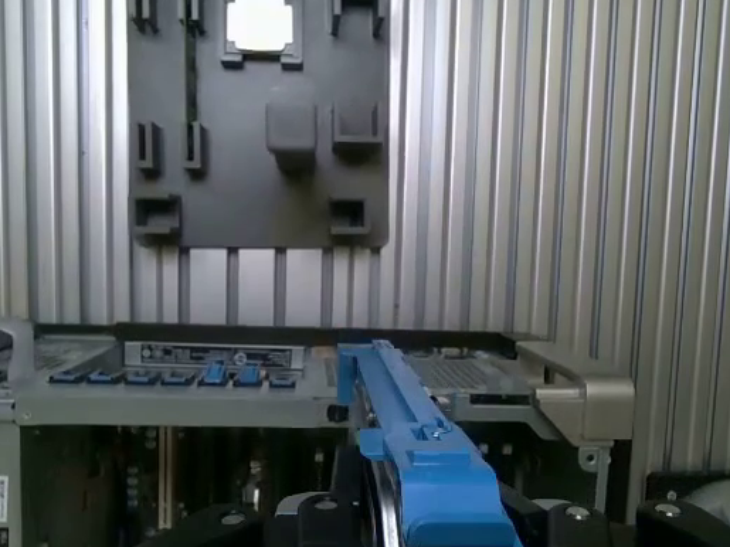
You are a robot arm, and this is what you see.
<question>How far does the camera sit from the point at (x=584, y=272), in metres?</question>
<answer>0.494 m.</answer>
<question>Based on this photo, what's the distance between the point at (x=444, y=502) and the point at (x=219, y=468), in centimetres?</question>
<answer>Around 38.3 cm, point to point.</answer>
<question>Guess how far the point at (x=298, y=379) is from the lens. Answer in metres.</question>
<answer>Roughly 0.346 m from the viewpoint.</answer>
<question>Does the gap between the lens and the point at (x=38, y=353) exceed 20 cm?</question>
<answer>yes</answer>
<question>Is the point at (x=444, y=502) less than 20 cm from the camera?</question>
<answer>yes</answer>
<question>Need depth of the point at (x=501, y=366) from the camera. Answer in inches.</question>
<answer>15.7 in or so.</answer>
